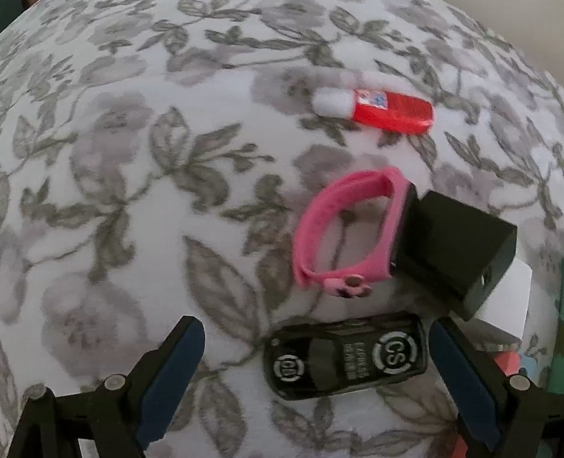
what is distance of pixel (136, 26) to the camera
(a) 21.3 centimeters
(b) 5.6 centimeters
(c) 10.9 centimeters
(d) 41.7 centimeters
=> a
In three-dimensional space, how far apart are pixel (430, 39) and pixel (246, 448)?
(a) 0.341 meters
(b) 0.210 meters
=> a
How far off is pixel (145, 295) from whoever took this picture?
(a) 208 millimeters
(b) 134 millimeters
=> b
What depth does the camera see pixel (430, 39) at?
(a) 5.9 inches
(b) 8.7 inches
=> b
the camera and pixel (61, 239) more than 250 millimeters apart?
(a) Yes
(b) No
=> b
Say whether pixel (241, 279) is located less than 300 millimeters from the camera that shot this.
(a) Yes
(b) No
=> a
